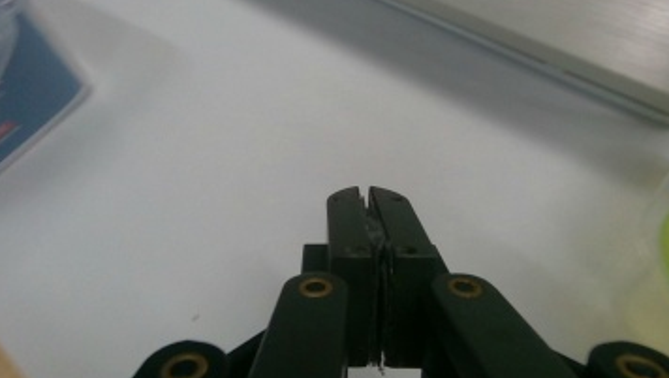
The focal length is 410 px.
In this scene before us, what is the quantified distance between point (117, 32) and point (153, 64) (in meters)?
0.041

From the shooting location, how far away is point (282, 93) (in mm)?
215

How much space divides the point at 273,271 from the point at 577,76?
170 mm

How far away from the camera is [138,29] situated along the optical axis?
0.820 ft

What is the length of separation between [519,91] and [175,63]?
0.610 feet

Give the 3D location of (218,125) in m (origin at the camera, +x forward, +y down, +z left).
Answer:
(0.208, -0.032, 0.059)

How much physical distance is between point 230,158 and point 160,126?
4.5 cm

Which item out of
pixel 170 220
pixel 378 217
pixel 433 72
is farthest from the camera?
pixel 433 72

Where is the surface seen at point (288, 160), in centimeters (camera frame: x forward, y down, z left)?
(19.4, -1.3, 2.2)

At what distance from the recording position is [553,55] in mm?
199

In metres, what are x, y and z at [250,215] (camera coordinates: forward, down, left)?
(0.181, 0.012, 0.037)

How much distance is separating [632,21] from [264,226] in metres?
0.204

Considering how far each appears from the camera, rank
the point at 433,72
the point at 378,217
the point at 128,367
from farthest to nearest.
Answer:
1. the point at 433,72
2. the point at 128,367
3. the point at 378,217

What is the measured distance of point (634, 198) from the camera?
17.1 cm

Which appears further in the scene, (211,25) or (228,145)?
(211,25)

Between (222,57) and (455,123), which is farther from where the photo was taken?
(222,57)

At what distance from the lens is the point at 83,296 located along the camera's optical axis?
0.167m

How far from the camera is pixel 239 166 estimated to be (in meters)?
0.194

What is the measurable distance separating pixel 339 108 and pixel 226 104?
0.059m

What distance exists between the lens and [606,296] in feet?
0.499

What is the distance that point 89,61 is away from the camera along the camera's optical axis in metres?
0.238

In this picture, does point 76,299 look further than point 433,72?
No

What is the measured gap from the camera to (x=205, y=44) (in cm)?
23.9
